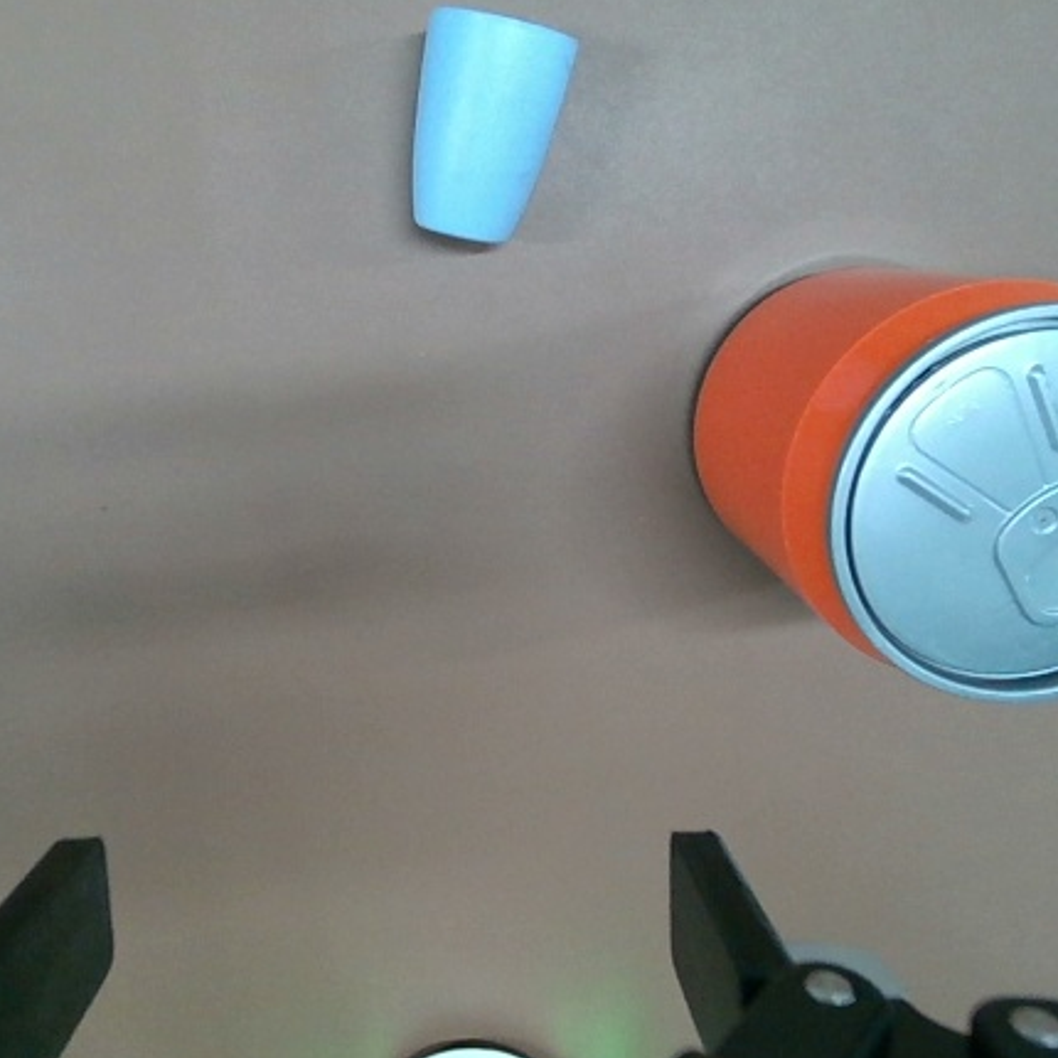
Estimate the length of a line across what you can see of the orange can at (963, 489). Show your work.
Actual span ≈ 16.9 cm
Edge pixels: (948, 686), (980, 279)
Apparent span = sqrt((980 - 948)^2 + (686 - 279)^2) = 408 px
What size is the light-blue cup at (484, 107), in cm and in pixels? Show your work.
Actual span ≈ 10.8 cm
Edge pixels: (453, 234), (507, 19)
Apparent span = sqrt((507 - 453)^2 + (234 - 19)^2) = 222 px
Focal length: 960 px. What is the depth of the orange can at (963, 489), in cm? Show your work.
Depth = focal length * actual span / apparent span = 960 * 16.9 / 408 = 39.8 cm
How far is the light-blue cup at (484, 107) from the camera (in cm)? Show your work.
Depth = focal length * actual span / apparent span = 960 * 10.8 / 222 = 46.7 cm
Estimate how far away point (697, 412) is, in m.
0.558
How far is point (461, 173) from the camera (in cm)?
49.9
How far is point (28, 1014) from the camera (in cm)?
12.4
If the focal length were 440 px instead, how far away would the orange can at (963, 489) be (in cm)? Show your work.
Depth = focal length * actual span / apparent span = 440 * 16.9 / 408 = 18.2 cm
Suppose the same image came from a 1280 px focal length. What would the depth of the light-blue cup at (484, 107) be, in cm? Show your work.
Depth = focal length * actual span / apparent span = 1280 * 10.8 / 222 = 62.3 cm
